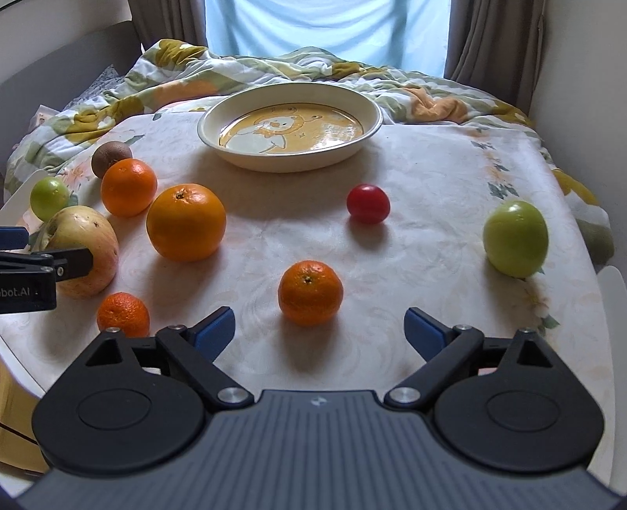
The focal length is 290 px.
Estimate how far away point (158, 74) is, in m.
0.898
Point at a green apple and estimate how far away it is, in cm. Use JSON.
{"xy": [514, 231], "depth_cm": 16.2}
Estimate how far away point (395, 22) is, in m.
1.100
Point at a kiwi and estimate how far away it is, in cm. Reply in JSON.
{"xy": [109, 153], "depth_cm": 25.1}
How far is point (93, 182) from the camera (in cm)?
27.6
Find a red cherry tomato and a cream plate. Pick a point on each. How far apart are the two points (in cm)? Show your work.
Red cherry tomato: at (366, 201), depth ≈ 20.9 cm
Cream plate: at (277, 128), depth ≈ 31.5 cm
Gap across the image ≈ 13.0 cm
Depth gap = 31.5 - 20.9 = 10.6 cm
Distance = √(gap across the image² + depth gap²) = √(13.0² + 10.6²) = 16.8 cm
